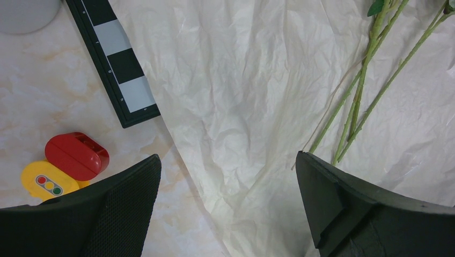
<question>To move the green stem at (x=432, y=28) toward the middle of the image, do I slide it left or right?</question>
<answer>left</answer>
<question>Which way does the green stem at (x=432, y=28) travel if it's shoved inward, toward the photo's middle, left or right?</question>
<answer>left</answer>
